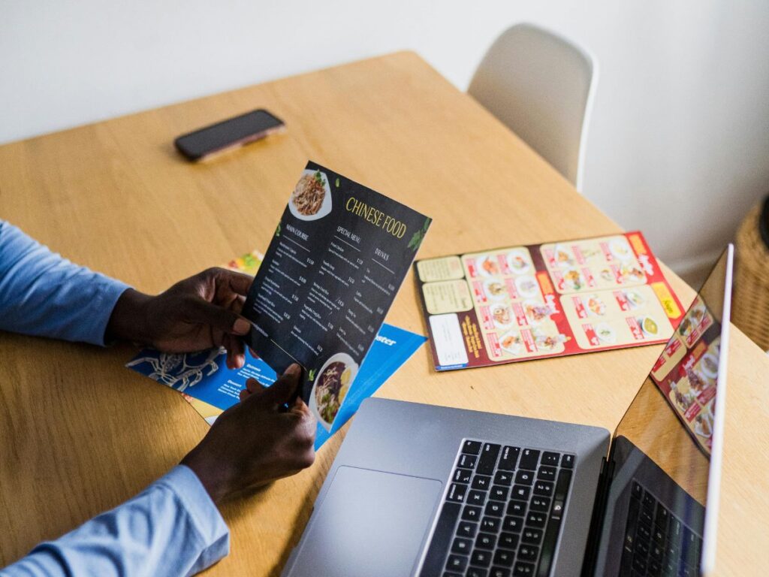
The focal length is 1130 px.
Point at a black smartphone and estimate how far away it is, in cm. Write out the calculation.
Pixel: (228, 134)
Edges: (177, 149), (281, 120)
Size in the image = √((281 - 177)² + (149 - 120)²) = 108 px
Real size ≈ 15.5 cm
Distance = focal length · real size / size in the image = 1130 · 15.5 / 108 = 162.2 cm
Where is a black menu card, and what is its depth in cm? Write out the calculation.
Pixel: (330, 280)
Edges: (303, 397), (360, 185)
Size in the image = √((360 - 303)² + (397 - 185)²) = 220 px
Real size ≈ 21.1 cm
Distance = focal length · real size / size in the image = 1130 · 21.1 / 220 = 108.4 cm
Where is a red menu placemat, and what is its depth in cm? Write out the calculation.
Pixel: (546, 300)
Edges: (423, 312), (670, 289)
Size in the image = √((670 - 423)² + (312 - 289)²) = 248 px
Real size ≈ 27.8 cm
Distance = focal length · real size / size in the image = 1130 · 27.8 / 248 = 126.7 cm
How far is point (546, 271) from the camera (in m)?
1.310
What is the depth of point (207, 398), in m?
1.191
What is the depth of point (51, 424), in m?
1.179
